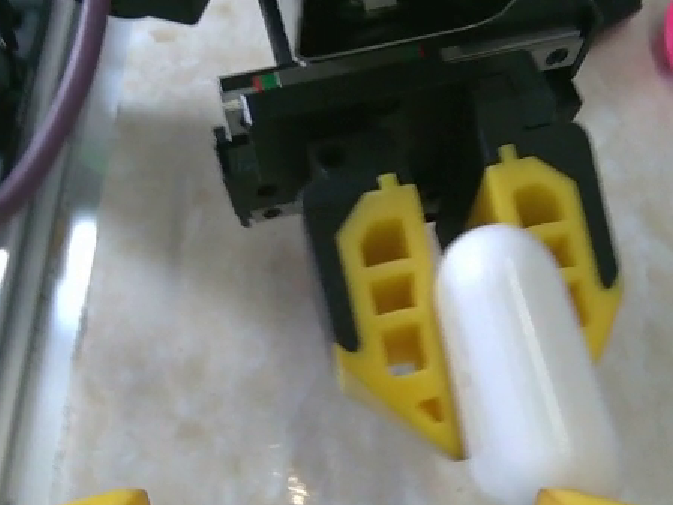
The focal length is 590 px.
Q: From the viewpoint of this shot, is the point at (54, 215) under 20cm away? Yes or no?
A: No
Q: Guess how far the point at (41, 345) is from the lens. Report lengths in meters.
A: Roughly 0.317m
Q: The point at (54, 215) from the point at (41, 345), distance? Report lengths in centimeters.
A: Roughly 8.1cm
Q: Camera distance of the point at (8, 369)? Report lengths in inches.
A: Roughly 12.2in
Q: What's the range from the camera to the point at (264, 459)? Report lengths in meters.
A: Roughly 0.300m
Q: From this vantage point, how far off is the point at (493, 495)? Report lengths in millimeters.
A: Roughly 108mm
